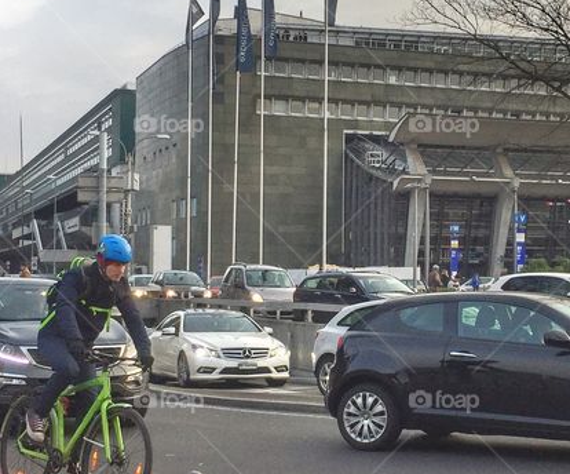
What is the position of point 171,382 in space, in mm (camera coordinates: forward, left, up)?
(21189, 1968, -2542)

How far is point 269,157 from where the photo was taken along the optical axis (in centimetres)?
7550

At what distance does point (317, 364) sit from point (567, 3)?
13.7 metres

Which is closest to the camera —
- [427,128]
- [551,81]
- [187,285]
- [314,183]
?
[551,81]

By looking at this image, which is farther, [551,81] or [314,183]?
[314,183]

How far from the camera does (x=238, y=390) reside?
1953 cm

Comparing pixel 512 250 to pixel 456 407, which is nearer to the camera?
pixel 456 407

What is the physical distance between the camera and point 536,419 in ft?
34.0

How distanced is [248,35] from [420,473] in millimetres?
42508

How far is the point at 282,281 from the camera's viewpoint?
36.1m

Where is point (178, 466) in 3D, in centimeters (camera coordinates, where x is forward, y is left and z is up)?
(1079, 94, -205)

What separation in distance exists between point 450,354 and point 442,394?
38 centimetres

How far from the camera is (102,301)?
881cm

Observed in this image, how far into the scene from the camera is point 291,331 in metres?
23.3

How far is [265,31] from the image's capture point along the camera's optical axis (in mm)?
47519

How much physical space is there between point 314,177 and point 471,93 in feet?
36.5

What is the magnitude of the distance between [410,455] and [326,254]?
60866 millimetres

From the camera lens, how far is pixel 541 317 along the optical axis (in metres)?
10.6

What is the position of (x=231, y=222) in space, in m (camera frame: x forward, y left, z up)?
(75.67, 3.27, 0.90)

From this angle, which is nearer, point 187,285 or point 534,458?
point 534,458

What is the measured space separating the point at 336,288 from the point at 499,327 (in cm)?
1754

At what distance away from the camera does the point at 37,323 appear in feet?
44.6

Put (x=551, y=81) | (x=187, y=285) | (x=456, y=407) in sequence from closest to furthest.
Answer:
(x=456, y=407) < (x=551, y=81) < (x=187, y=285)
